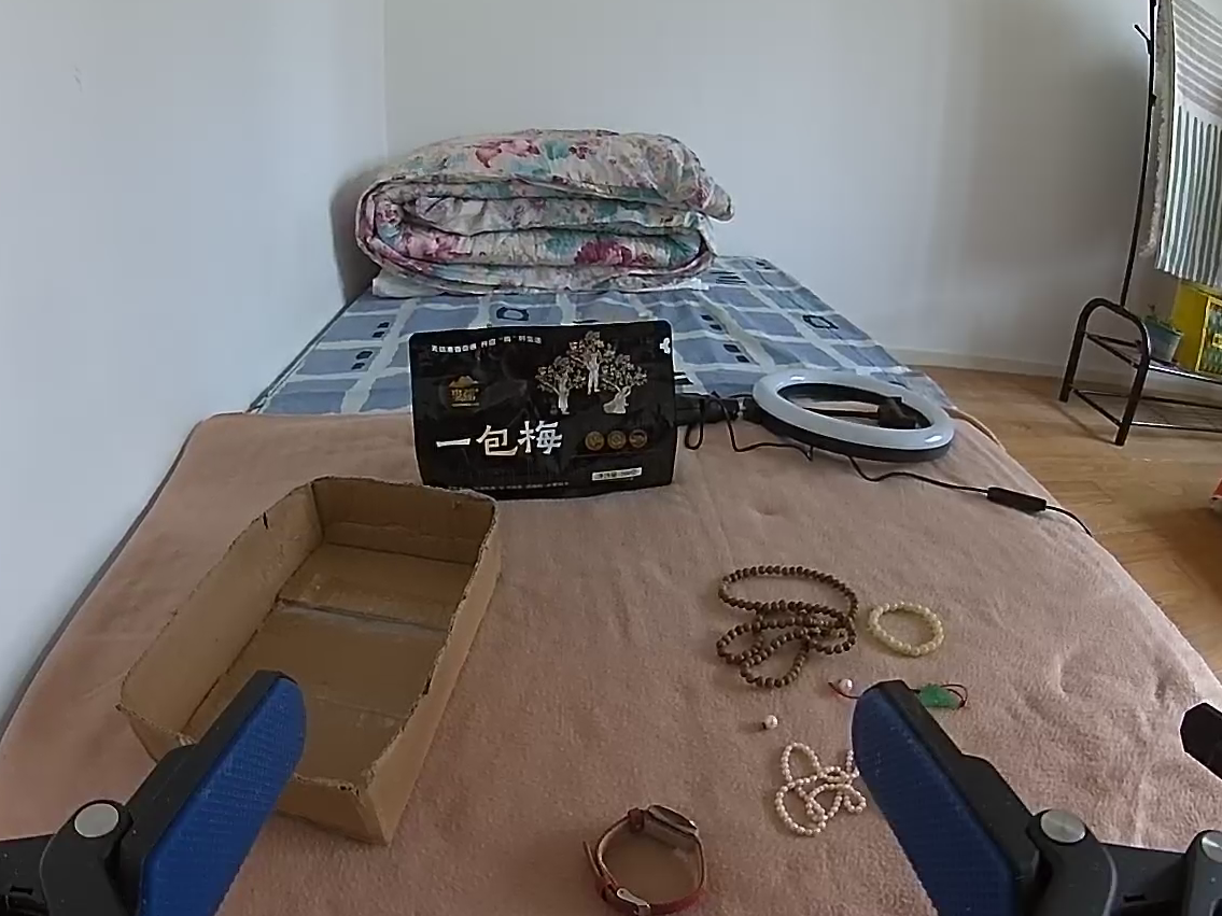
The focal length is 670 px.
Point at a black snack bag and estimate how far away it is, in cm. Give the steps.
Position in the image: (546, 412)
Opposite edges: (412, 417), (678, 404)
Size in the image = √((678 − 412)² + (417 − 404)²) = 266 px
True size ≈ 23.9 cm
Depth = focal length × true size ÷ size in the image = 670 × 23.9 ÷ 266 = 60.2 cm
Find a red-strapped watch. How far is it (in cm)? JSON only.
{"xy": [648, 861], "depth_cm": 30.2}
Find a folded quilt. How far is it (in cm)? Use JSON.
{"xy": [538, 213], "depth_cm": 122.2}
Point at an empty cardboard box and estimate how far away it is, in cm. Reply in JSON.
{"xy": [328, 649], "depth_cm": 42.2}
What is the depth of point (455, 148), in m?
1.158
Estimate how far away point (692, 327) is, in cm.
110.8
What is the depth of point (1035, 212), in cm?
164.1
